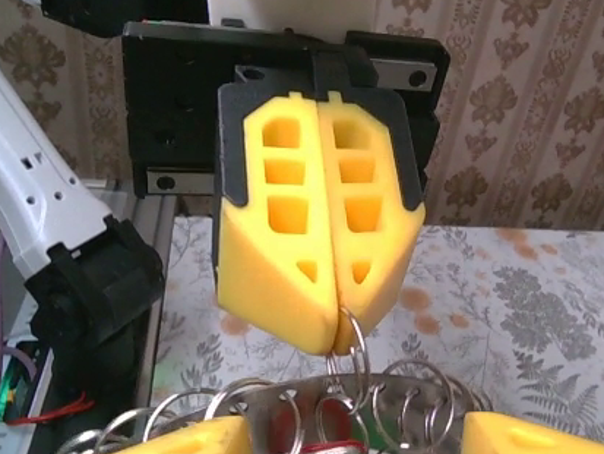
(1) Checking: how far is the surface at (230, 12) from the surface at (323, 88)? Tell me briefly.
Solution: About 4.4 centimeters apart.
(2) depth of the surface at (65, 0)
Tell me briefly.
Solution: 26.8 centimeters or so.
(3) Which one is farther, camera-wise: the surface at (230, 12) or the surface at (487, 37)? Tell me briefly.
Solution: The surface at (487, 37) is further.
(4) What's the depth of the surface at (323, 88) in this frame? Tell me briefly.
Solution: Approximately 15.8 centimeters.
(5) farther from camera: the surface at (138, 25) or the surface at (379, 287)? Tell me briefly.
Solution: The surface at (138, 25) is the farther one.
(6) Less than 10 centimeters between the lens and the surface at (410, 44)?
Solution: No
